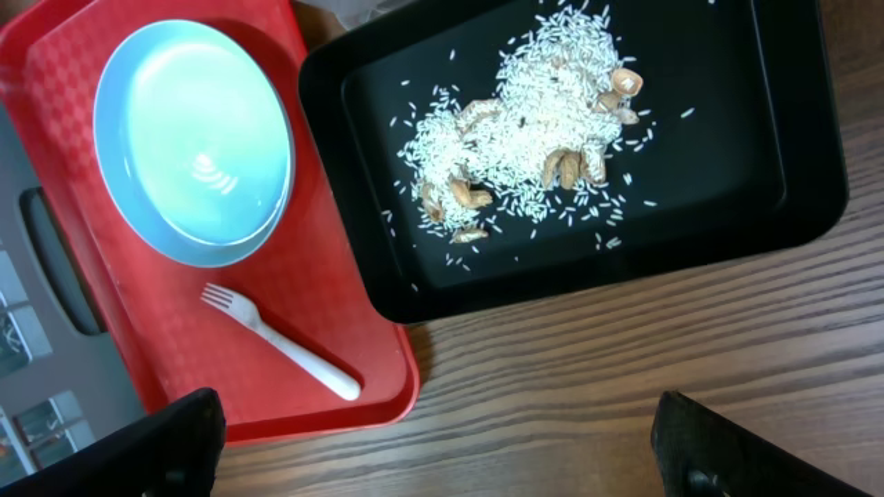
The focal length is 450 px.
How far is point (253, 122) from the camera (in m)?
0.337
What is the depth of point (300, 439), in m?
0.410
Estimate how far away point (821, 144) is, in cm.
22.2
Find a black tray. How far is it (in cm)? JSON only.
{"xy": [738, 170], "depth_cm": 25.8}
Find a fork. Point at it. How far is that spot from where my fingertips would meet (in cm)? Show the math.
Where the fingertips would meet: pixel (436, 411), depth ~ 9.5 cm
Fork: pixel (218, 297), depth ~ 39.0 cm
Forward = object depth - fingertip depth = 39.0 - 9.5 = 29.5 cm
Right of the fingertips ~ -19.1 cm
Down from the fingertips ~ 0.9 cm
Distance = sqrt(forward**2 + right**2 + down**2) = sqrt(29.5**2 + (-19.1)**2 + 0.9**2) = 35.2 cm
